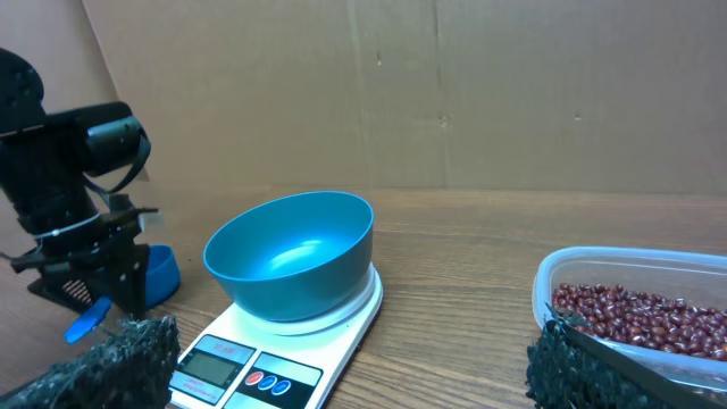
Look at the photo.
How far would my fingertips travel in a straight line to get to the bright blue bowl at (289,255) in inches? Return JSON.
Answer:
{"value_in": 13.6}
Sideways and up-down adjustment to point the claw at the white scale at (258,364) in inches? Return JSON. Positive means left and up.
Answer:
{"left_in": 3.5, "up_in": -7.4}
